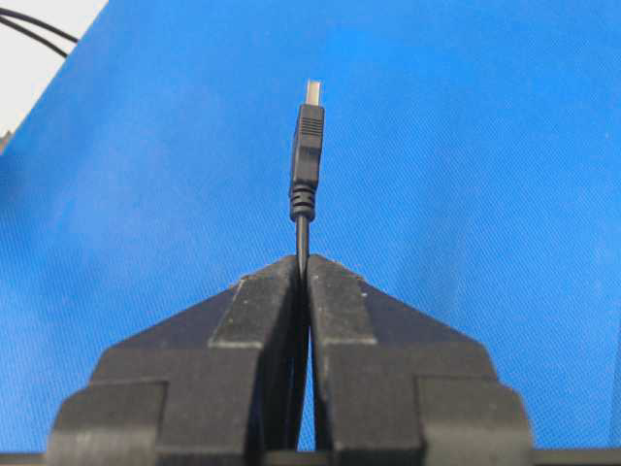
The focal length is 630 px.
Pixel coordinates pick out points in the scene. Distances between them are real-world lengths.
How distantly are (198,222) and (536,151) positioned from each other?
0.14 metres

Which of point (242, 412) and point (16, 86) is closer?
point (242, 412)

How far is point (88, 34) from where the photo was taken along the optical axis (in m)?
0.29

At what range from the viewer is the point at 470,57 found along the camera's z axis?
28.1 cm

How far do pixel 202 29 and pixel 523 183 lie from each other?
161mm

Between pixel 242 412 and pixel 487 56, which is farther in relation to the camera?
pixel 487 56

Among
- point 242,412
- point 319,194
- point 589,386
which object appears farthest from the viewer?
point 319,194

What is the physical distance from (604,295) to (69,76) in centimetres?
24.0

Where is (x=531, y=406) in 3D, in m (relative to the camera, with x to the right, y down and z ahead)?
(0.076, 0.056, 0.215)

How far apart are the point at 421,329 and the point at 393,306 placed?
1.5cm

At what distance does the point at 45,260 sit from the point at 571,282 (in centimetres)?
19.8

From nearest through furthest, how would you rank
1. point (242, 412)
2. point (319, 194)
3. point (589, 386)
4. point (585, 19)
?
point (242, 412) → point (589, 386) → point (319, 194) → point (585, 19)

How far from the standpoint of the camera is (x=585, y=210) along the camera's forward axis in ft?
0.81

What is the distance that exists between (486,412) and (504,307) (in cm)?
17.0

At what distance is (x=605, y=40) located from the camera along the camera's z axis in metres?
0.28

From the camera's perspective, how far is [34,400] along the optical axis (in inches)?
8.47

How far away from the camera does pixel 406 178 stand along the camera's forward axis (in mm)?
255

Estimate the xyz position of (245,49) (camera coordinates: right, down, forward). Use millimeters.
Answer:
(-28, -87, 287)

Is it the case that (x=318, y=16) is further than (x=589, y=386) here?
Yes

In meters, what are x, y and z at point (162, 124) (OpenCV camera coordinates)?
(-0.062, -0.050, 0.270)

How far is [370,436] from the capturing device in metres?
0.07

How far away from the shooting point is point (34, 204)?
9.91 inches

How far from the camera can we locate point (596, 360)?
8.70 inches
